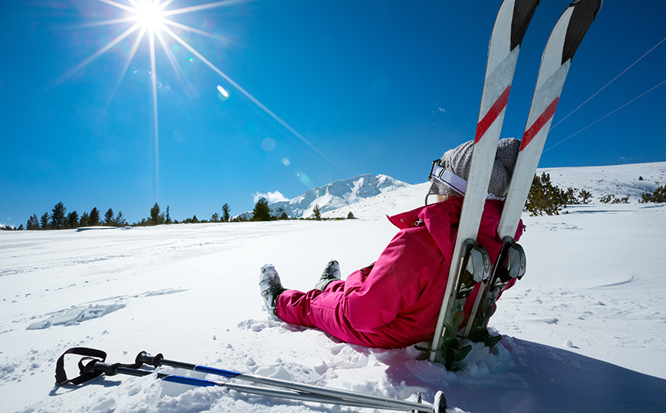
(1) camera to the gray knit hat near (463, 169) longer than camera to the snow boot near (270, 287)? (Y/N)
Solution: N.
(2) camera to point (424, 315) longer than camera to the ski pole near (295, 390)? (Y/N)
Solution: Y.
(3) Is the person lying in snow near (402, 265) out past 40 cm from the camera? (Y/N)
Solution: Y.
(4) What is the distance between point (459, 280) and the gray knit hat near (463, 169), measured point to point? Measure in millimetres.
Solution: 322 mm.
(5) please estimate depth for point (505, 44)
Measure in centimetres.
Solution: 81.3 cm.
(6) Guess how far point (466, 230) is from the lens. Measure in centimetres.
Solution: 83.0 cm.
